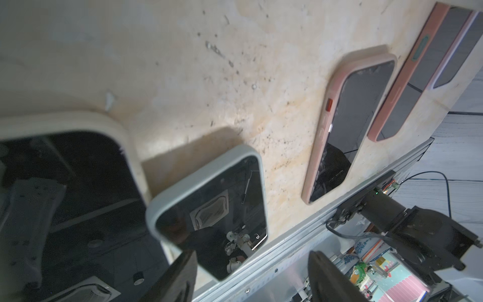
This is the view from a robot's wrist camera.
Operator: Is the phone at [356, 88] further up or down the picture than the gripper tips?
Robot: up
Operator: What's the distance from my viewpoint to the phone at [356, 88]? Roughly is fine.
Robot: around 135mm
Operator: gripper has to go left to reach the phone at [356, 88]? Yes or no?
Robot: no
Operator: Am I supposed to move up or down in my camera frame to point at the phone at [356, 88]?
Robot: up
